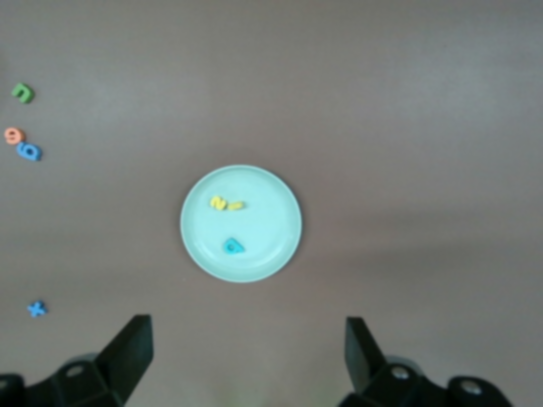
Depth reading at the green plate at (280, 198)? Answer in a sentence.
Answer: It's 54.8 cm away.
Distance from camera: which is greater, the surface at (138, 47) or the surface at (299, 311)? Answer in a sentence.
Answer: The surface at (299, 311) sits farther back.
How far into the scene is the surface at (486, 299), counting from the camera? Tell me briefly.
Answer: Maybe 59.8 cm.
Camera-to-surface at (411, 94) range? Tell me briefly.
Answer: 53.0 cm.
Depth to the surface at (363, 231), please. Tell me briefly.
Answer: 57.1 cm.
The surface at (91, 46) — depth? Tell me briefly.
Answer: 51.1 cm or so.
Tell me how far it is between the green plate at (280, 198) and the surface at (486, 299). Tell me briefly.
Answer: 42.6 cm
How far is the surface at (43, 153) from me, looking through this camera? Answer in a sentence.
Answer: Its depth is about 54.1 cm.
